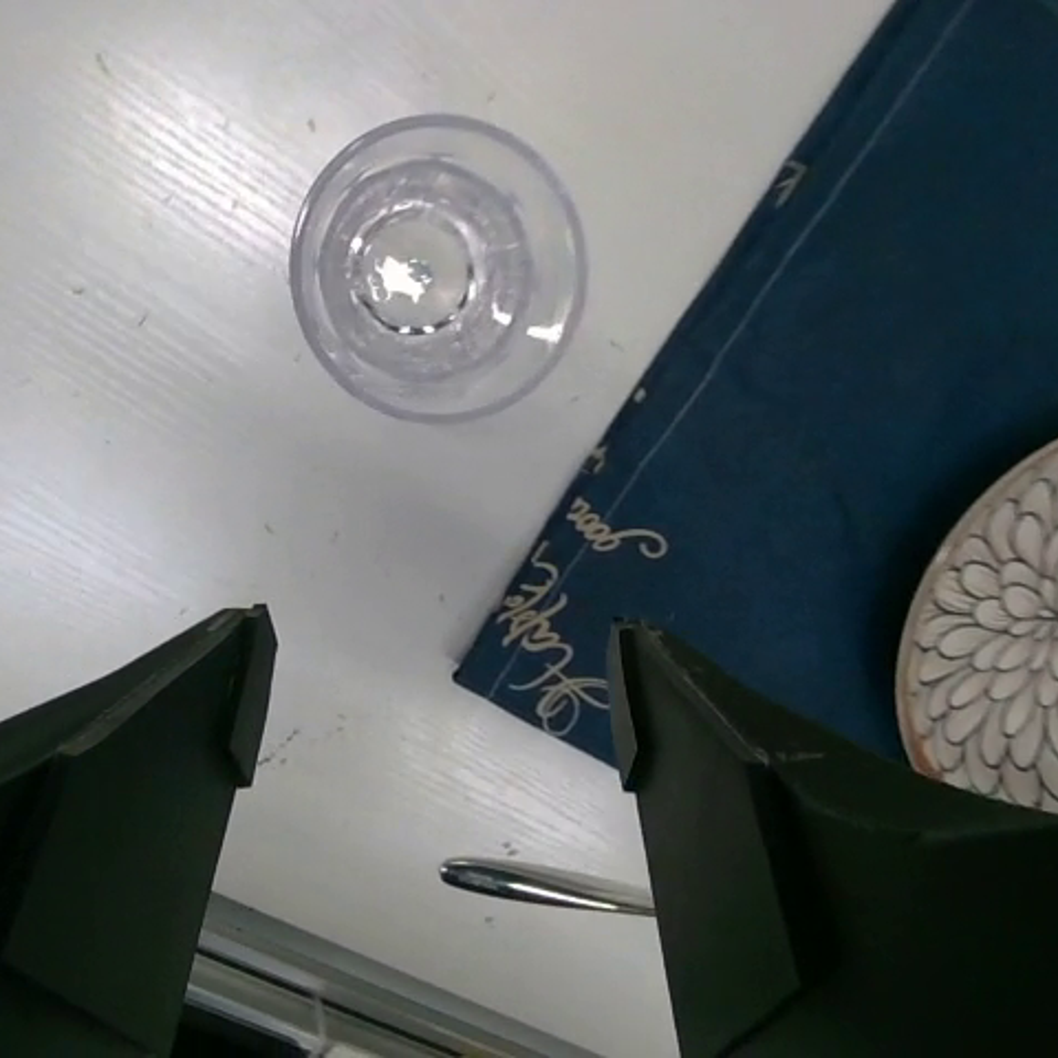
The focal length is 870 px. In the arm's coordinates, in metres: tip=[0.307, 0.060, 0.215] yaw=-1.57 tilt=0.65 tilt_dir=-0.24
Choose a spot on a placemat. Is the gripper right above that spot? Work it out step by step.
Placemat: at (942, 296)
Going straight down, the gripper lands at: (365, 454)
Gap right in the picture ≈ 0.238 m
Gap up in the picture ≈ 0.064 m
Picture right, in the arm's axes = (cos(yaw), sin(yaw)) = (cos(-1.57), sin(-1.57)) = (0.001, -1.000)
Picture up, in the arm's axes = (-sin(yaw), cos(yaw)) = (1.000, 0.001)
Move = gap right * picture right + gap up * picture up = 0.238 * (0.001, -1.000) + 0.064 * (1.000, 0.001) = (0.064, -0.238) m
New position = tip + move = (0.307, 0.060) + (0.064, -0.238) = (0.371, -0.178) m
Distance to move = sqrt(0.064^2 + (-0.238)^2) = 0.246 m
Lined up (within 0.02 m)? 0.246 >= 0.02, so no
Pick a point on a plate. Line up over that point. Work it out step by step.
Plate: at (1034, 673)
Going straight down, the gripper lands at: (365, 454)
Gap right in the picture ≈ 0.318 m
Gap up in the picture ≈ -0.110 m
Picture right, in the arm's axes = (cos(yaw), sin(yaw)) = (cos(-1.57), sin(-1.57)) = (0.001, -1.000)
Picture up, in the arm's axes = (-sin(yaw), cos(yaw)) = (1.000, 0.001)
Move = gap right * picture right + gap up * picture up = 0.318 * (0.001, -1.000) + (-0.110) * (1.000, 0.001) = (-0.110, -0.318) m
New position = tip + move = (0.307, 0.060) + (-0.110, -0.318) = (0.197, -0.258) m
Distance to move = sqrt((-0.110)^2 + (-0.318)^2) = 0.336 m
Lined up before the move (within 0.02 m)? 0.336 >= 0.02, so no
